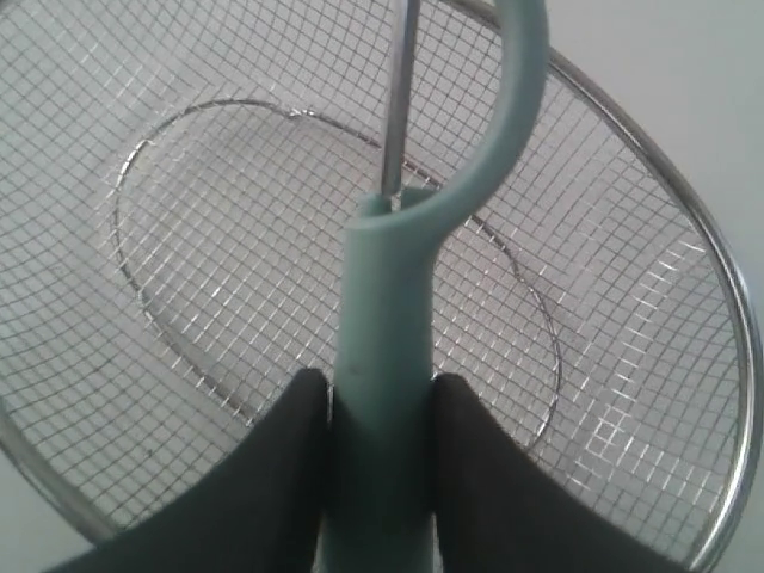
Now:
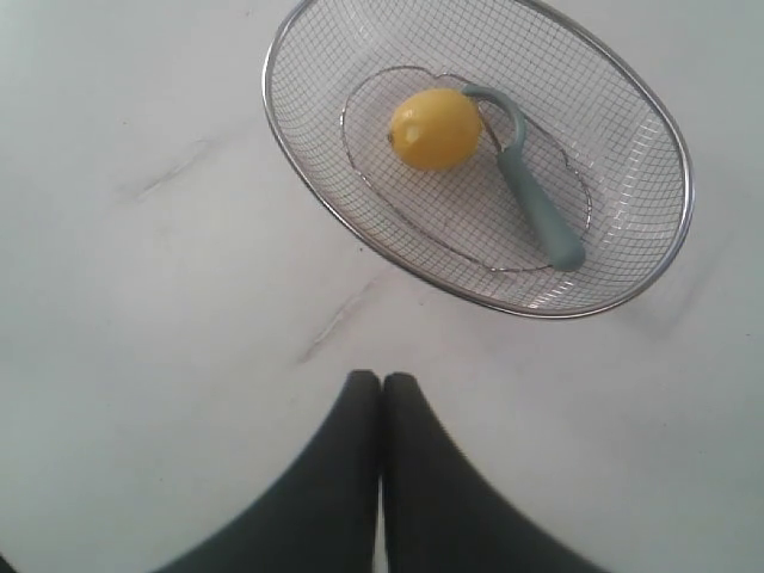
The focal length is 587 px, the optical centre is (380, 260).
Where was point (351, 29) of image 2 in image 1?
[121, 32]
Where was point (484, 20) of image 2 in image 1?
[362, 23]
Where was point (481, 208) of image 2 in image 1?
hidden
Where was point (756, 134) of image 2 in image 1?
out of view
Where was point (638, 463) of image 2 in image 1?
out of view
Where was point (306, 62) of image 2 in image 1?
[24, 100]
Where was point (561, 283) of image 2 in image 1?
hidden
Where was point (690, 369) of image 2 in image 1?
out of view
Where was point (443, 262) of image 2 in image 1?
hidden
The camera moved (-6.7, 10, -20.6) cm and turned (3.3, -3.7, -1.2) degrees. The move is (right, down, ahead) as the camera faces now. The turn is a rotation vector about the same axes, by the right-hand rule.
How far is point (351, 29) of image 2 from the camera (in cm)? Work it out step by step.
Same point in image 1: (121, 32)
Lens distortion: small
Without the rotation = (121, 32) rotated by (-3.3, 3.7, 1.2) degrees = (174, 71)
Parallax in x = 174 − 351 = -177 px
Pixels from centre = 174 − 380 = -206 px
Depth = (focal length × move right − pixels from centre × move ahead) / parallax = (587 × (-6.7) − (-206) × (-20.6)) / (-177) = (-3932.9 − 4243.6) / (-177) = -8176.5 / (-177) = 46.2 cm
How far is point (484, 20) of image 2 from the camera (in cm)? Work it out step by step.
Same point in image 1: (362, 23)
Lens distortion: small
Without the rotation = (362, 23) rotated by (-3.3, 3.7, 1.2) degrees = (404, 61)
Parallax in x = 404 − 484 = -80 px
Pixels from centre = 404 − 380 = 24 px
Depth = (focal length × move right − pixels from centre × move ahead) / parallax = (587 × (-6.7) − 24 × (-20.6)) / (-80) = (-3932.9 − (-494.4)) / (-80) = -3438.5 / (-80) = 43.0 cm
